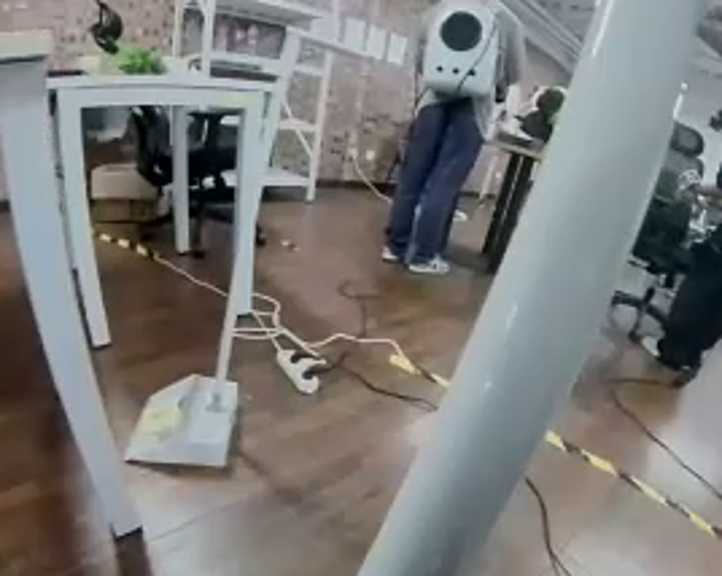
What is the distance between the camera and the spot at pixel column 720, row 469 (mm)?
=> 1123 mm
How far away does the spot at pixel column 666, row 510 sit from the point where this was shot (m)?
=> 0.904 m
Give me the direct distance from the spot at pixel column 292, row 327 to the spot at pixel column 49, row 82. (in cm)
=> 103.5 cm
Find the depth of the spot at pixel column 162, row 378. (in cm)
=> 107.0 cm
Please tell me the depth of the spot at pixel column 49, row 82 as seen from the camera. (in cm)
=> 83.8 cm
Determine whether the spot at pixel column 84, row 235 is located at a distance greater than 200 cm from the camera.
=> no
